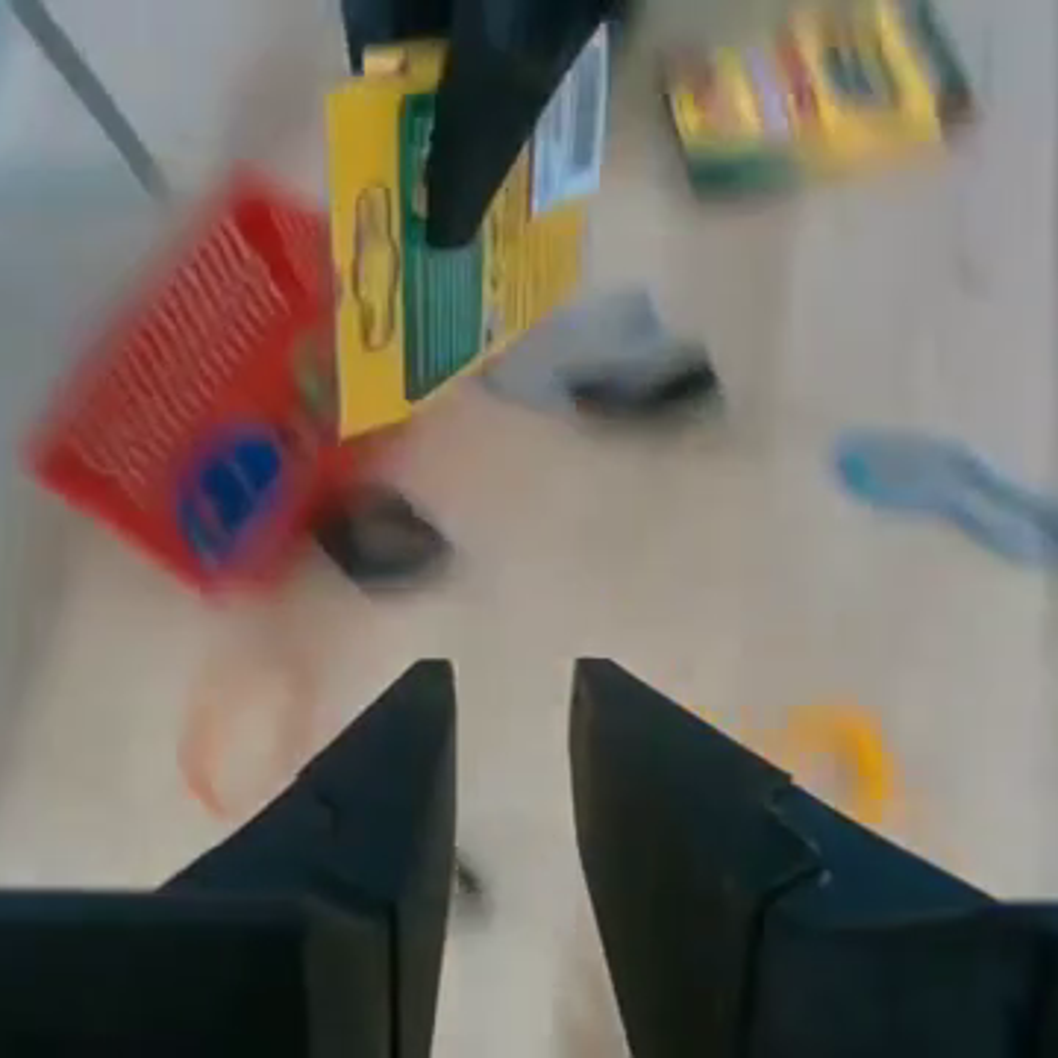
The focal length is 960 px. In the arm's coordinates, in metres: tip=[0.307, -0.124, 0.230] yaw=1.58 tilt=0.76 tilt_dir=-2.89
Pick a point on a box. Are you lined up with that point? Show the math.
Box: pixel (442, 298)
Spot straight below the gripper: (610, 852)
Error right in the image ≈ -0.020 m
Error up in the image ≈ 0.102 m
Image right, in the arm's axes = (cos(yaw), sin(yaw)) = (cos(1.58), sin(1.58)) = (-0.009, 1.000)
Image up, in the arm's axes = (-sin(yaw), cos(yaw)) = (-1.000, -0.009)
Move = error right * image right + error up * image up = -0.020 * (-0.009, 1.000) + 0.102 * (-1.000, -0.009) = (-0.102, -0.021) m
Goal = tip + move = (0.307, -0.124) + (-0.102, -0.021) = (0.205, -0.145) m
Distance to move = sqrt((-0.102)^2 + (-0.021)^2) = 0.104 m
Lined up (within 0.02 m)? 0.104 >= 0.02, so no
